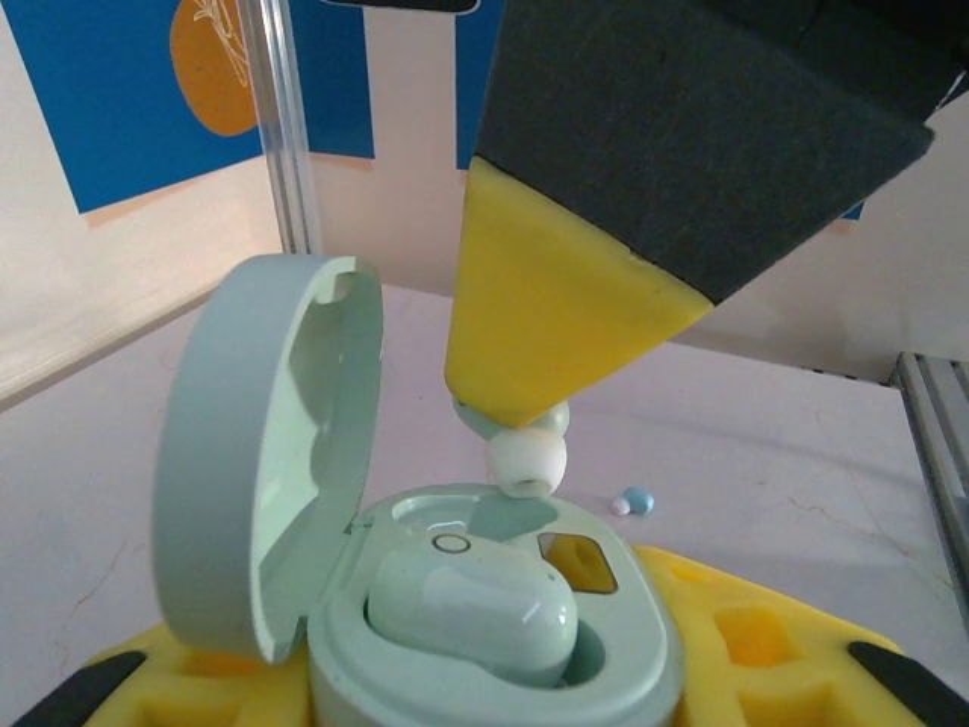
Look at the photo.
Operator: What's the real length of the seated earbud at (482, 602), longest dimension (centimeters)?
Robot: Approximately 2.1 cm.
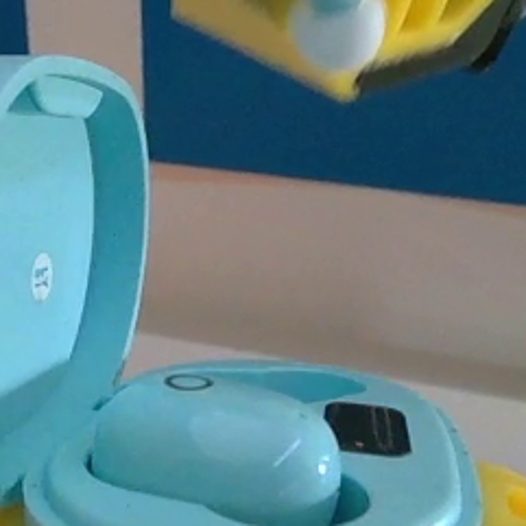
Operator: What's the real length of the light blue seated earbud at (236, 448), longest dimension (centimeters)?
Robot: Approximately 2.1 cm.
